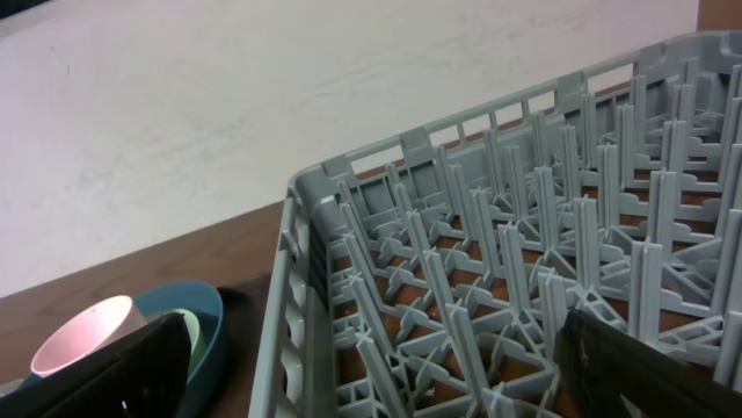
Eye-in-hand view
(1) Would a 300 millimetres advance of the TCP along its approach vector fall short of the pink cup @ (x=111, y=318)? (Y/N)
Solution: N
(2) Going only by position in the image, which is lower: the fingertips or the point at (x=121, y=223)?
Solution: The fingertips are lower in the image.
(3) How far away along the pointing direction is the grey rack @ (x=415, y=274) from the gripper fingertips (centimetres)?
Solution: Estimated 23.2 centimetres.
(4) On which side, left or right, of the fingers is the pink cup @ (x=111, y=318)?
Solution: The answer is left.
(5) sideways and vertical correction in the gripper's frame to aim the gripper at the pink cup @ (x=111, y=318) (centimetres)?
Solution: In the tool frame, pointing the fingers straight at the pink cup @ (x=111, y=318) calls for a shift of 22.1 centimetres left and 14.8 centimetres down.
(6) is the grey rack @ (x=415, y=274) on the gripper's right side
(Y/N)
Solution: Y
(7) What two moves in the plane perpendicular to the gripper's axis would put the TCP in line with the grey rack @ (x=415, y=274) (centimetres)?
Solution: The gripper should go 4.5 centimetres right and 13.8 centimetres down.
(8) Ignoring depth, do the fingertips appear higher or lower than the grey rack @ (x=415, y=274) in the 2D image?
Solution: In the 2D image, the fingertips appear lower than the grey rack @ (x=415, y=274).
